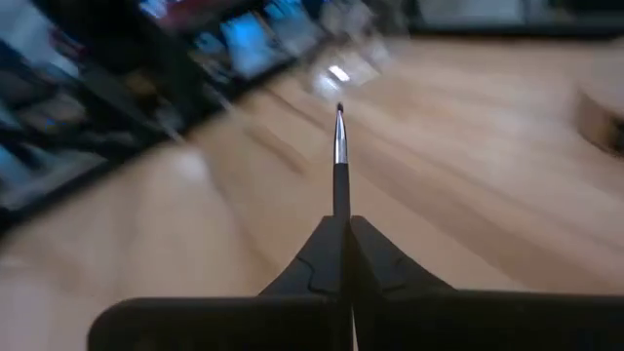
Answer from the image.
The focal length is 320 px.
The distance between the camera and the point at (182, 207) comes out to 36.8 cm.
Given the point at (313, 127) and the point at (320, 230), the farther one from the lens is the point at (313, 127).
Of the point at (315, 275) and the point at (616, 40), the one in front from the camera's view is the point at (315, 275).
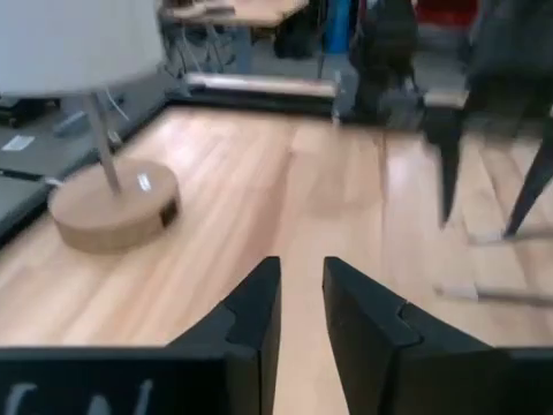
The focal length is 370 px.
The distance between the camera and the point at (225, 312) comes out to 7.1 cm.
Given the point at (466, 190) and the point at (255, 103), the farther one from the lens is the point at (255, 103).
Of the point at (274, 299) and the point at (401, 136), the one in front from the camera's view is the point at (274, 299).
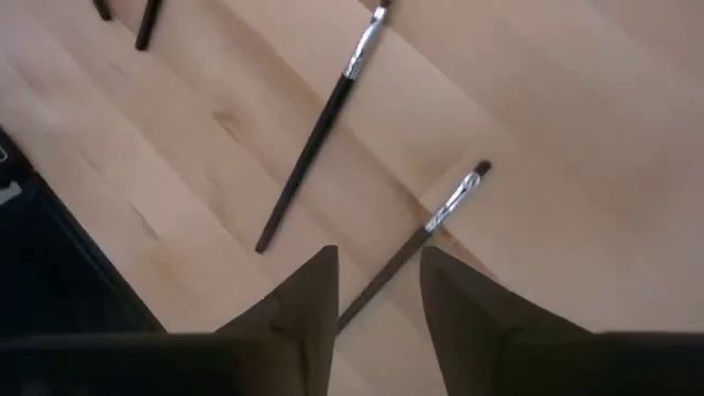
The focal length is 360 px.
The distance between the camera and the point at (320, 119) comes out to 17.1 cm.
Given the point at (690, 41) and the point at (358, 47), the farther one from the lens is the point at (358, 47).
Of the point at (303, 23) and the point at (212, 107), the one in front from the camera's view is the point at (303, 23).
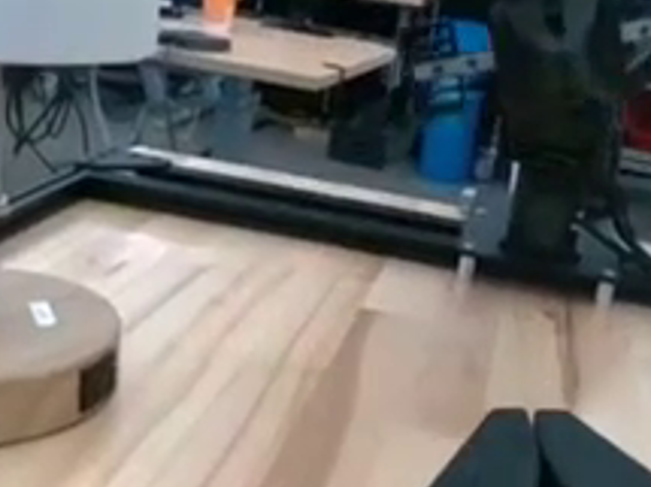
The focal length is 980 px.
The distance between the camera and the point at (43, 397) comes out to 45.9 cm.
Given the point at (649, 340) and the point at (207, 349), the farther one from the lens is the point at (649, 340).
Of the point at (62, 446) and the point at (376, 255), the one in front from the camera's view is the point at (62, 446).
